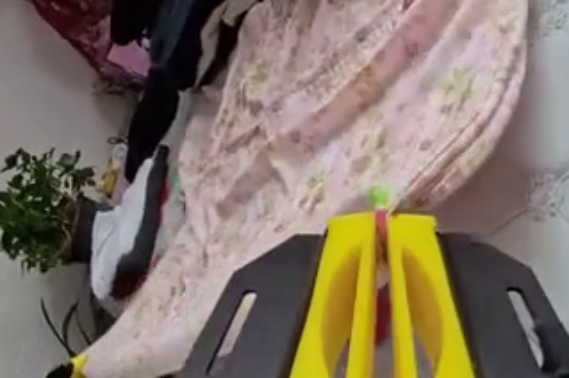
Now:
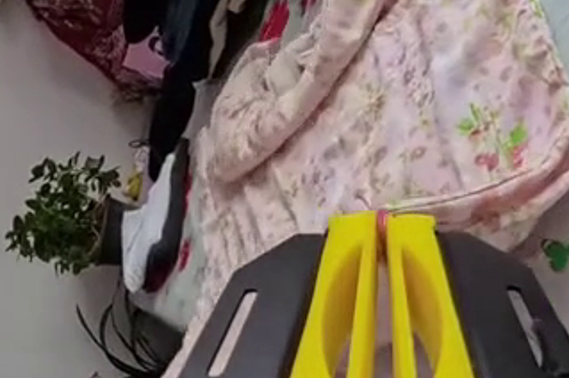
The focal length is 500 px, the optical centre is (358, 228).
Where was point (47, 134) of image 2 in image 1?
[23, 123]
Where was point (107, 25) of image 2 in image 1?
[95, 13]
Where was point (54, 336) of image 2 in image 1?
[17, 332]
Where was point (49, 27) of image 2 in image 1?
[35, 8]
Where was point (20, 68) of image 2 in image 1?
[2, 49]
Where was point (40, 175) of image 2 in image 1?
[13, 165]
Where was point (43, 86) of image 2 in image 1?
[24, 70]
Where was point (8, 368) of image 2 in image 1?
out of view
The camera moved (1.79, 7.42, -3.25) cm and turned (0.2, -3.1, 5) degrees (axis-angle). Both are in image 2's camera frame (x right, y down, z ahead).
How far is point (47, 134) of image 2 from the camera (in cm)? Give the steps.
Match in image 1: (23, 123)
Lens distortion: too large to triangulate
Estimated depth ~ 164.4 cm
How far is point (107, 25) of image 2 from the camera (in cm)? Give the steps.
Match in image 1: (95, 13)
Lens distortion: too large to triangulate
Estimated depth ~ 157.8 cm
